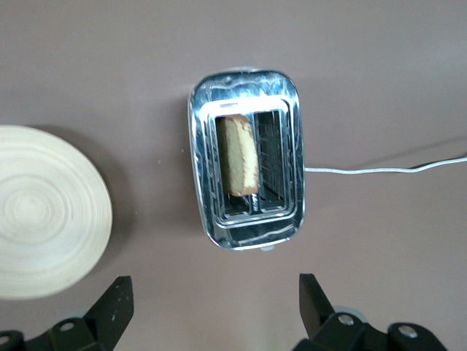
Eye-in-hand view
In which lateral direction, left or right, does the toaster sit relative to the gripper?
From what I can see, right.
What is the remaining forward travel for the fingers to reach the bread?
Something like 187 millimeters.
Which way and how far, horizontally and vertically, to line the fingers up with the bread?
Needs 18 millimeters right and 66 millimeters up to point at the bread.
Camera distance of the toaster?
That's 402 millimeters.
